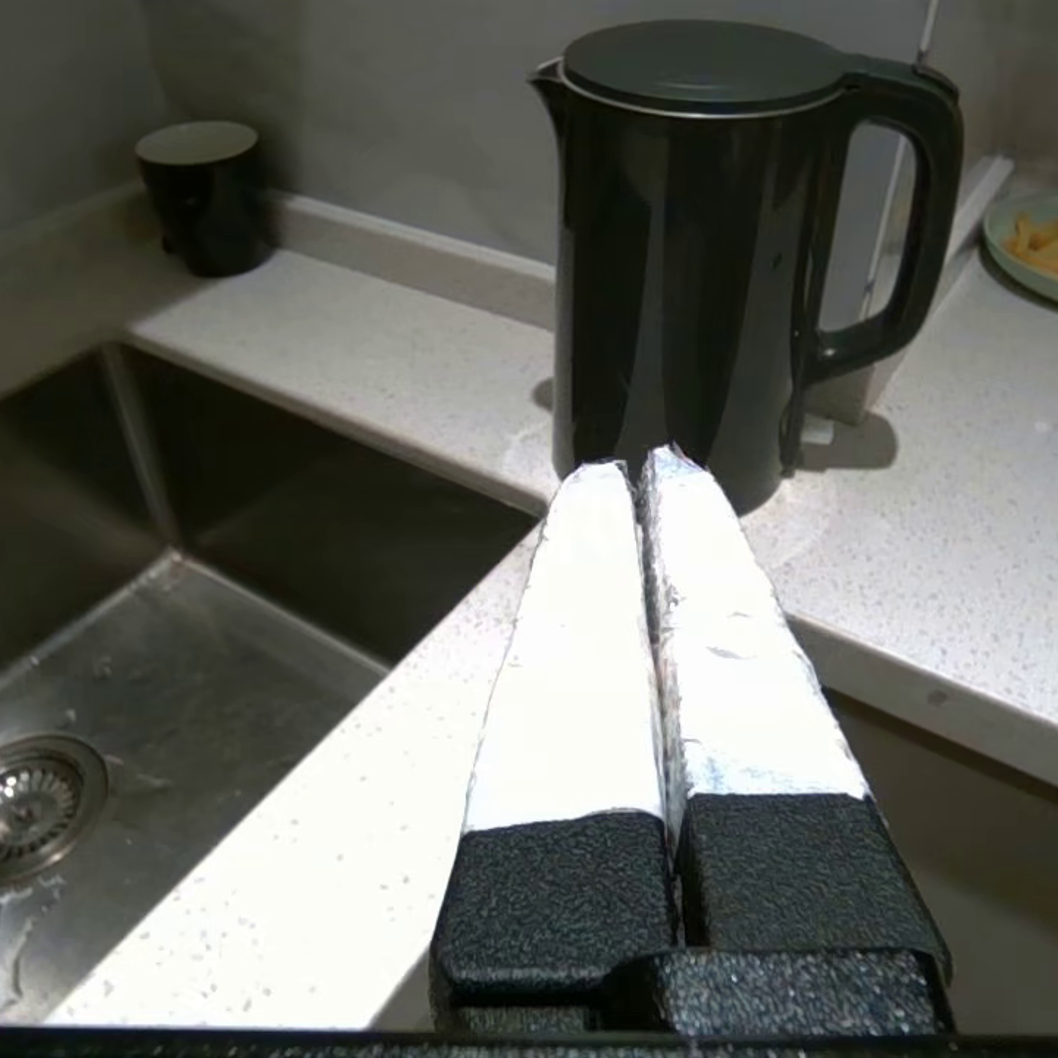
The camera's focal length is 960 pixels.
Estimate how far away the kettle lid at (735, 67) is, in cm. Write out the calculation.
Real span ≈ 12.7 cm
Edge pixels: (563, 67), (848, 67)
Apparent span = 848 - 563 = 285 px
Distance from the camera = focal length × real span / apparent span = 960 × 12.7 / 285 = 42.8 cm
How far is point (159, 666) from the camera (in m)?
0.74
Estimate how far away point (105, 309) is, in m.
0.72
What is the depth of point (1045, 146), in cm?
82.4
